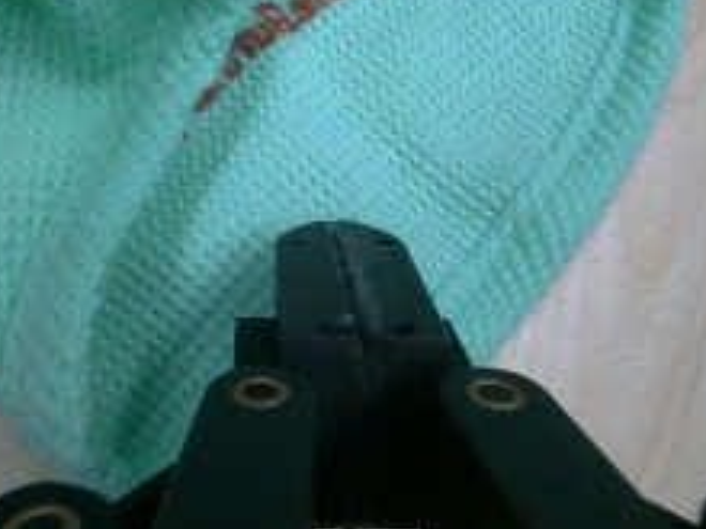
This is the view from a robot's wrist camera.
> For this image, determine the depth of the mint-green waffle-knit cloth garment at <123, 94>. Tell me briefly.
About 95 millimetres.
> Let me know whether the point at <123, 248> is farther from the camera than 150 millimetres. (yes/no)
No.
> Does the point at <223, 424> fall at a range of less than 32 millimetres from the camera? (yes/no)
No.
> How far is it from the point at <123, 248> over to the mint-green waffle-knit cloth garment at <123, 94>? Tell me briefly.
Close to 22 millimetres.
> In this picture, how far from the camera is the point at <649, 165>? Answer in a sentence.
I'd say 139 millimetres.
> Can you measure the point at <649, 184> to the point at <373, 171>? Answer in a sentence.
It's about 55 millimetres.
